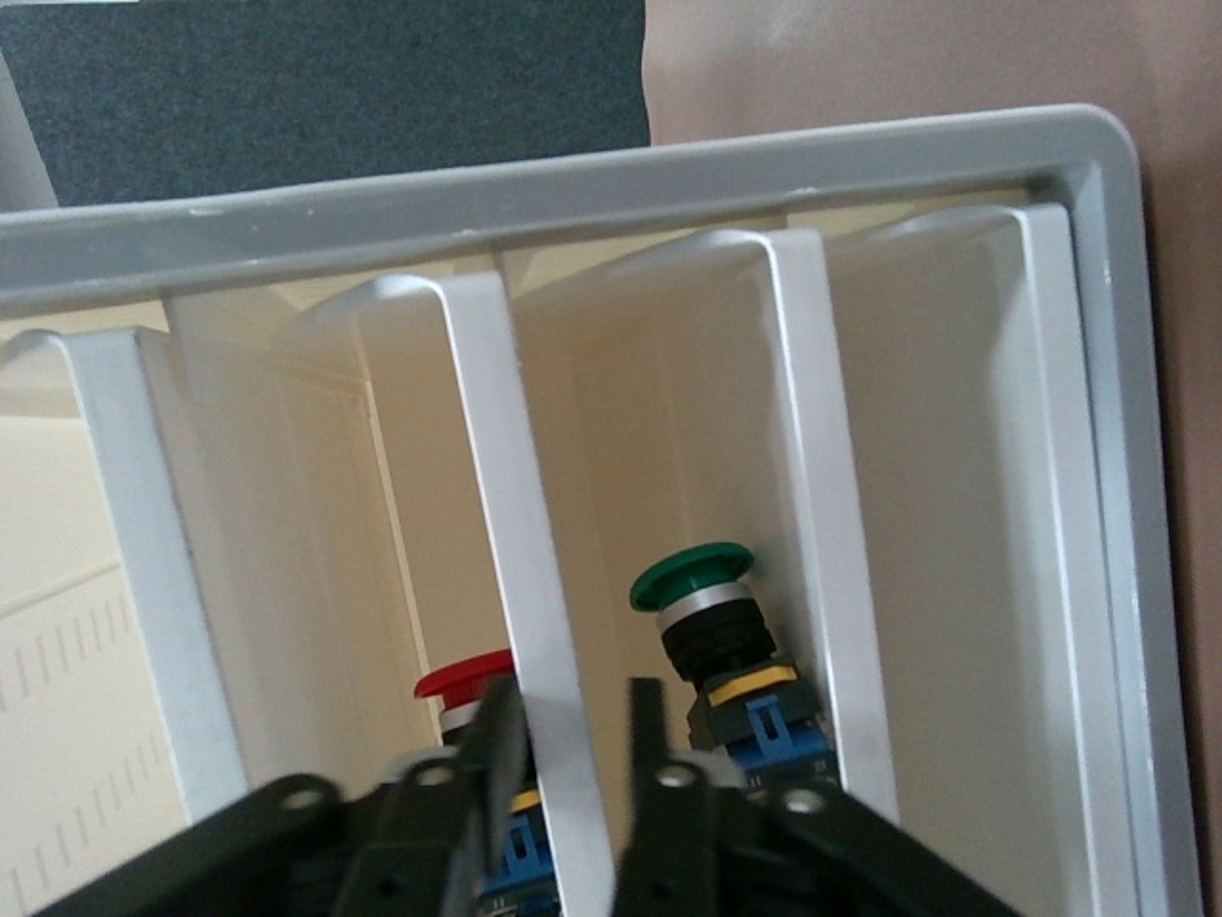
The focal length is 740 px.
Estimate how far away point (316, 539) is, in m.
0.216
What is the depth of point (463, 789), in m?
0.116
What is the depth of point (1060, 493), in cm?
18.5
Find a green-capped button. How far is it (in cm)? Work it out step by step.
Position in the image: (707, 564)
Edges: (630, 597), (747, 549)
Size in the image = √((747 - 630)² + (597 - 549)²) = 126 px
Actual size ≈ 3.5 cm
Depth = focal length · actual size / size in the image = 740 · 3.5 / 126 = 20.6 cm
